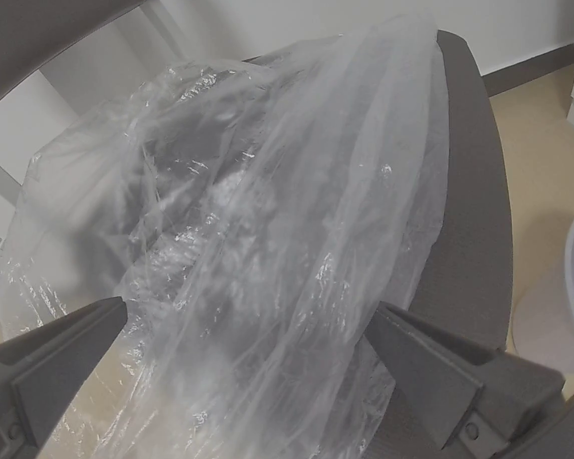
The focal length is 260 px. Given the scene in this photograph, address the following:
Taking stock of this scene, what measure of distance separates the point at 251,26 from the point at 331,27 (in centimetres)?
18.0

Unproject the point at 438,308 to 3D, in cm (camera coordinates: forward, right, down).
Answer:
(10.7, 6.6, 3.6)

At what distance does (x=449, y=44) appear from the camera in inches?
7.75

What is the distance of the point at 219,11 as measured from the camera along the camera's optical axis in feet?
1.300

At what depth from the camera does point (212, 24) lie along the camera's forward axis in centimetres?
41.6

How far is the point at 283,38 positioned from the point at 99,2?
392mm

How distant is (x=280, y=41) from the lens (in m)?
0.474

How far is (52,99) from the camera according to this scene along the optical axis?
233 millimetres

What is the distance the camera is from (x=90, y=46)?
0.288 m

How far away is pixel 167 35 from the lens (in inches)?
12.02

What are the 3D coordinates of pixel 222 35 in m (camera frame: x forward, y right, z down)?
(0.439, -0.124, -0.408)

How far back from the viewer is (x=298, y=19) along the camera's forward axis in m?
0.439

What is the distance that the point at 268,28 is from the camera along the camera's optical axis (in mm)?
446

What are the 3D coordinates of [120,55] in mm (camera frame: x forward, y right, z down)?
(367, -322, -335)

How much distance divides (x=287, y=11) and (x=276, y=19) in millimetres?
28
